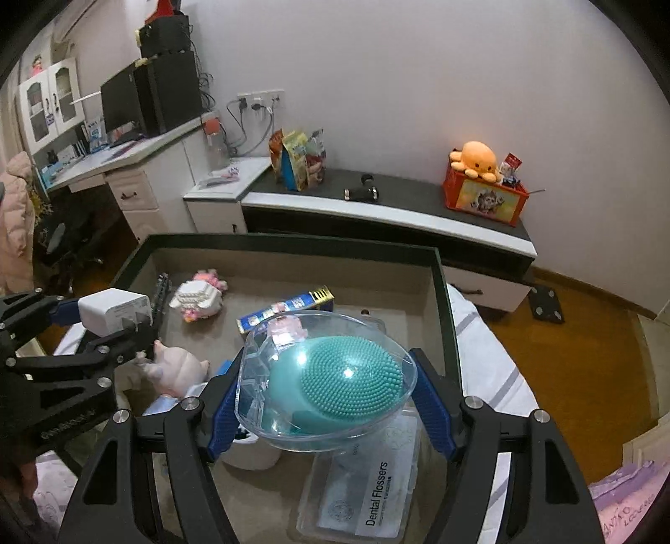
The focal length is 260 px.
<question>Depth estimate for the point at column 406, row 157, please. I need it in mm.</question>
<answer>It's about 978 mm away.</answer>
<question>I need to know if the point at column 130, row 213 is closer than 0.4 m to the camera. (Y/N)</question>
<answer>N.</answer>
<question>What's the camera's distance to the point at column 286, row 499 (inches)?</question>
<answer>Maybe 4.8 in.</answer>
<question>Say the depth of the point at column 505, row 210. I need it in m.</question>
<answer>Looks like 0.809 m.</answer>
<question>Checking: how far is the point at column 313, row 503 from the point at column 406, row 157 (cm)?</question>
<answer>They're about 115.5 cm apart.</answer>
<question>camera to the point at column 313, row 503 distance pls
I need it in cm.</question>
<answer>Roughly 11.1 cm.</answer>
